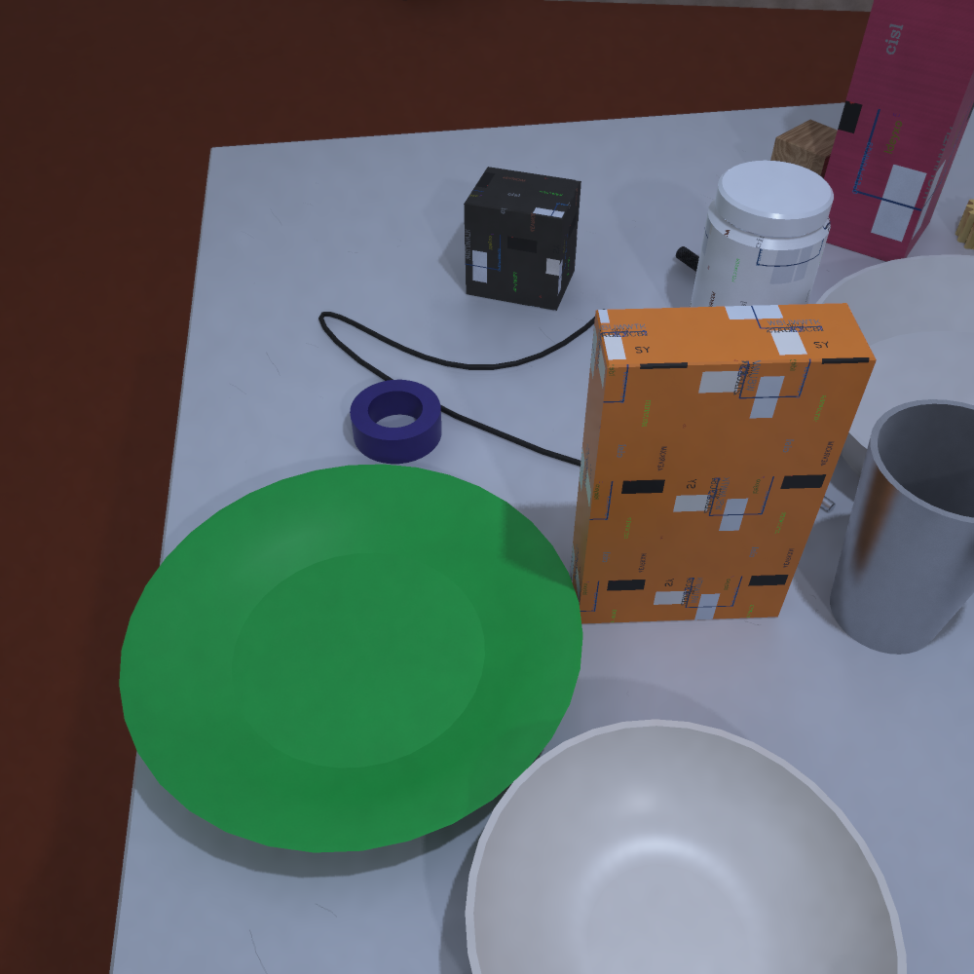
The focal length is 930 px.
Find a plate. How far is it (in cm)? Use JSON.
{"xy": [351, 657], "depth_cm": 44.3}
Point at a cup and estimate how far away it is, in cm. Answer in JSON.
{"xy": [908, 537], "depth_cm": 38.5}
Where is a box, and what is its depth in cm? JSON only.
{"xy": [709, 455], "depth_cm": 37.7}
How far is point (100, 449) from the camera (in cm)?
153.7
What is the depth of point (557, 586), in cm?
44.9
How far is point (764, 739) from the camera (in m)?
0.418
